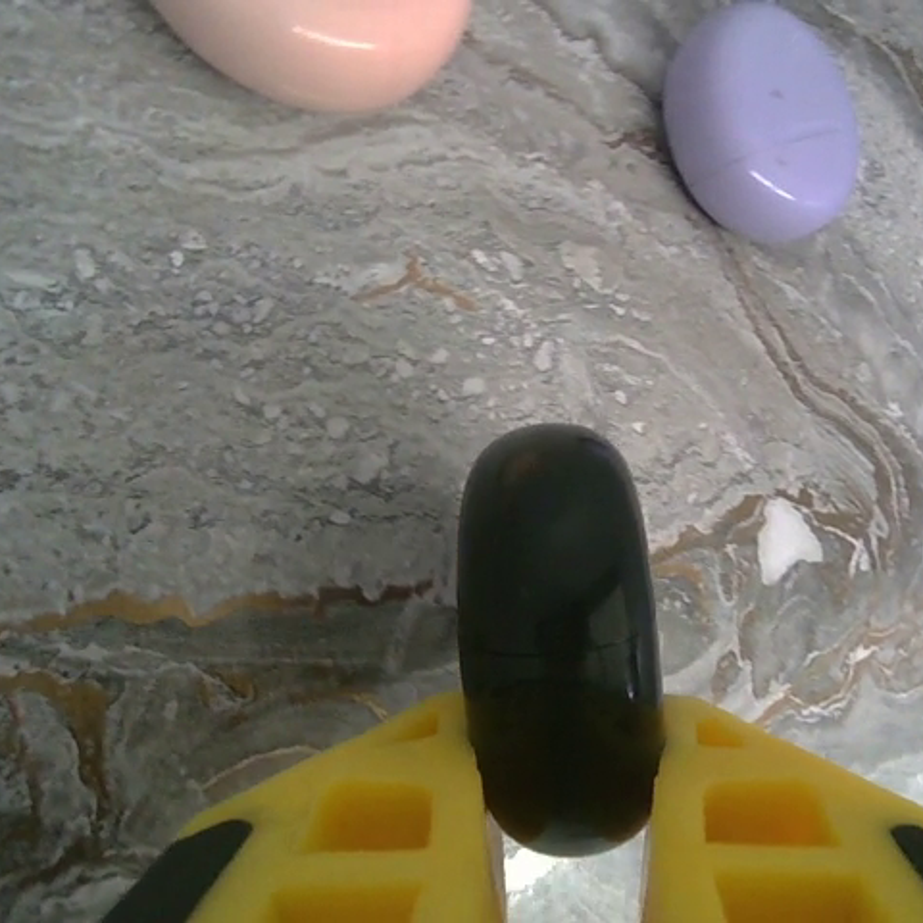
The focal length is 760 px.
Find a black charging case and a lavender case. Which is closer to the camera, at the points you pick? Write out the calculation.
Black charging case: pixel (558, 616), depth: about 7.1 cm
Lavender case: pixel (764, 120), depth: about 14.8 cm
Compare the depths: 7.1 < 14.8
Closer: black charging case
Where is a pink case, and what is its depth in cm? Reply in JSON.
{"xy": [320, 39], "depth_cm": 10.1}
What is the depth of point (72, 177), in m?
0.097
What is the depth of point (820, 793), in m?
0.066
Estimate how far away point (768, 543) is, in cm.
16.5
